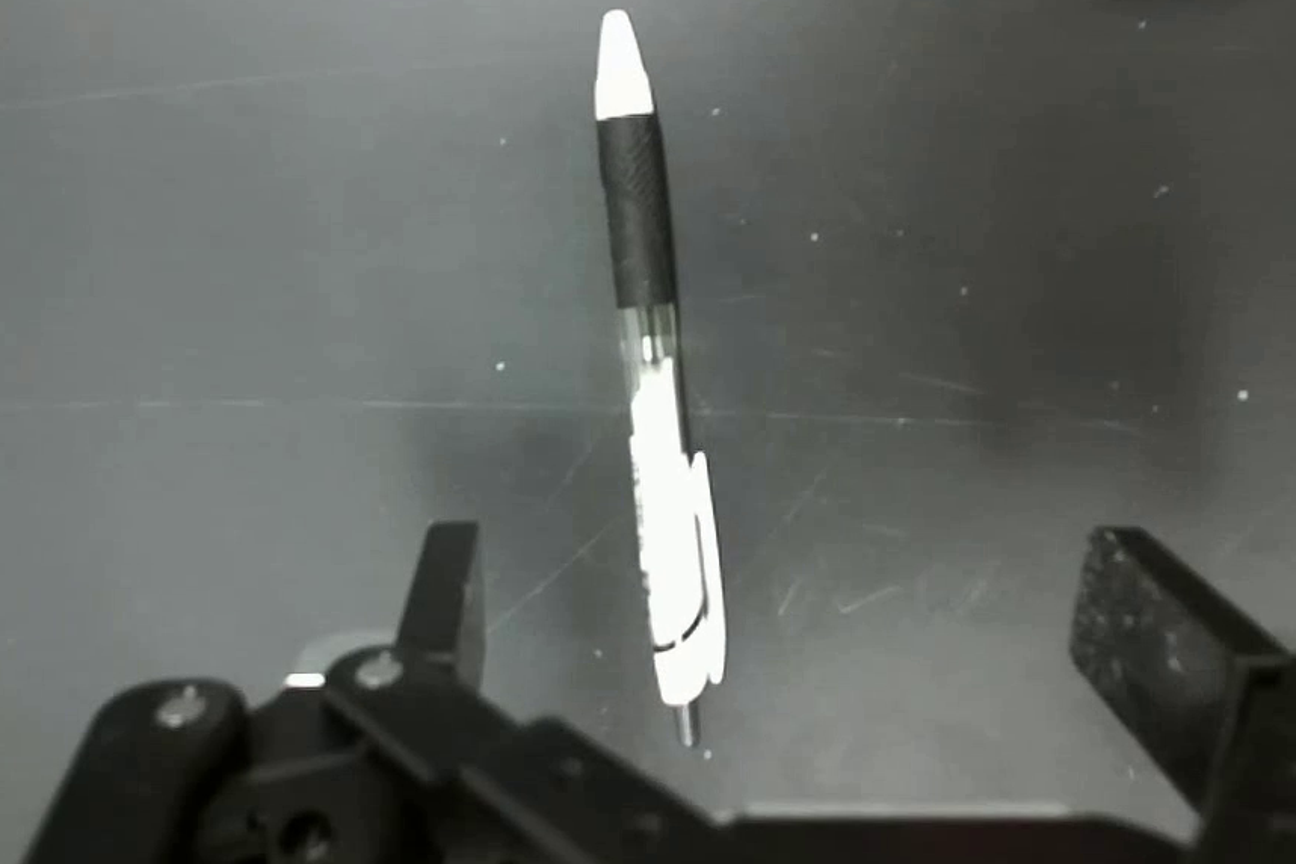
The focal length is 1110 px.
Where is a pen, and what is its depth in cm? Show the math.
Pixel: (669, 470)
Edge pixels: (621, 11), (698, 737)
Size in pixels = sqrt((698 - 621)^2 + (737 - 11)^2) = 730 px
True size ≈ 14.2 cm
Distance = focal length * true size / size in pixels = 1110 * 14.2 / 730 = 21.6 cm
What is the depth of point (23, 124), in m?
0.229
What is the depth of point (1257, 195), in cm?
19.6
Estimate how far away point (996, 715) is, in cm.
21.5
